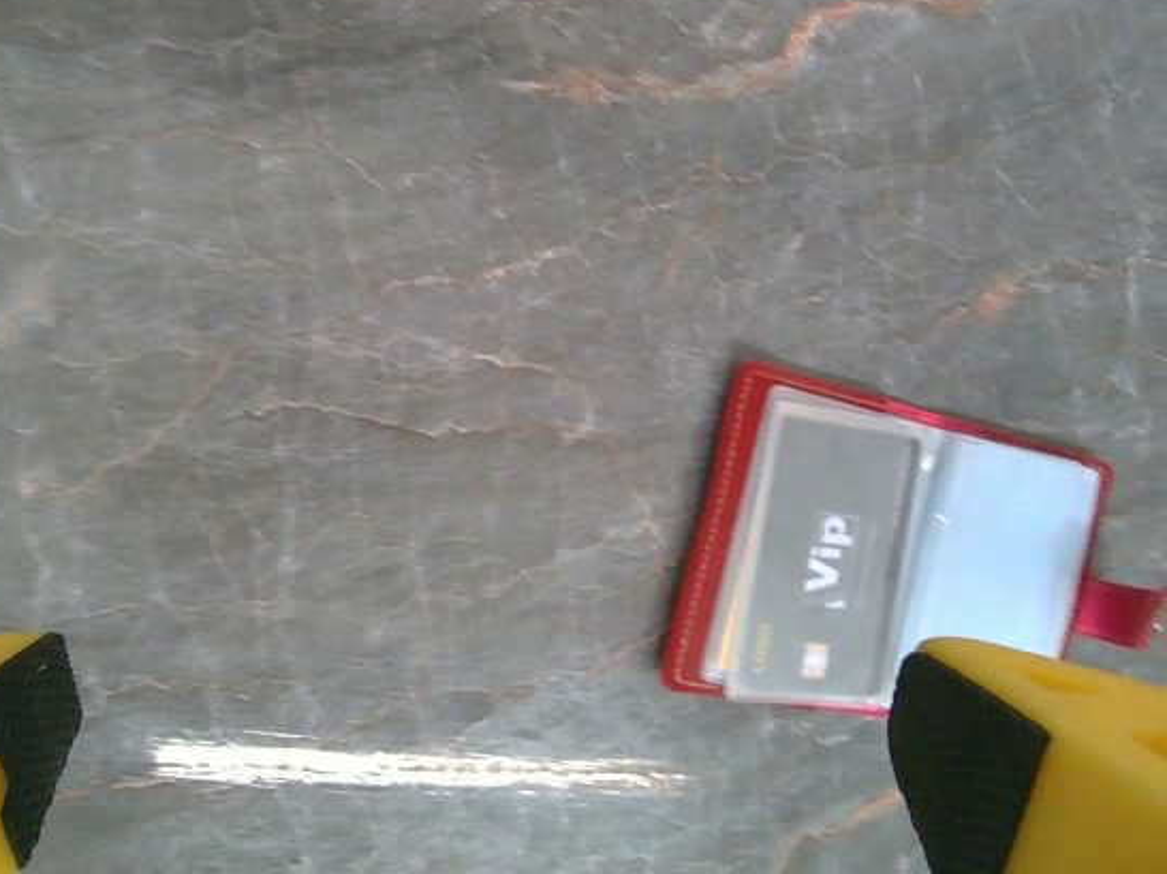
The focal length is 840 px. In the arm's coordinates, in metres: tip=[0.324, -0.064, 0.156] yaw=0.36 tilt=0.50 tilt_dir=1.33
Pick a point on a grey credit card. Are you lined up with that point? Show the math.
Grey credit card: pixel (841, 473)
Where the gripper would land: (336, 468)
Gap right in the image ≈ 0.158 m
Gap up in the image ≈ -0.010 m
Image right, in the arm's axes = (cos(yaw), sin(yaw)) = (cos(0.36), sin(0.36)) = (0.936, 0.352)
Image up, in the arm's axes = (-sin(yaw), cos(yaw)) = (-0.352, 0.936)
Move = gap right · image right + gap up · image up = 0.158 · (0.936, 0.352) + (-0.010) · (-0.352, 0.936) = (0.151, 0.046) m
Goal = tip + move = (0.324, -0.064) + (0.151, 0.046) = (0.475, -0.018) m
Length of the move = √(0.151² + 0.046²) = 0.158 m
Lined up (within 0.02 m)? 0.158 ≥ 0.02, so no
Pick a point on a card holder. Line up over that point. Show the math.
Card holder: pixel (870, 526)
Where the gripper would land: (336, 468)
Gap right in the image ≈ 0.169 m
Gap up in the image ≈ -0.028 m
Image right, in the arm's axes = (cos(yaw), sin(yaw)) = (cos(0.36), sin(0.36)) = (0.936, 0.352)
Image up, in the arm's axes = (-sin(yaw), cos(yaw)) = (-0.352, 0.936)
Move = gap right · image right + gap up · image up = 0.169 · (0.936, 0.352) + (-0.028) · (-0.352, 0.936) = (0.168, 0.033) m
Goal = tip + move = (0.324, -0.064) + (0.168, 0.033) = (0.492, -0.031) m
Length of the move = √(0.168² + 0.033²) = 0.171 m
Lined up to begin with (within 0.02 m)? 0.171 ≥ 0.02, so no
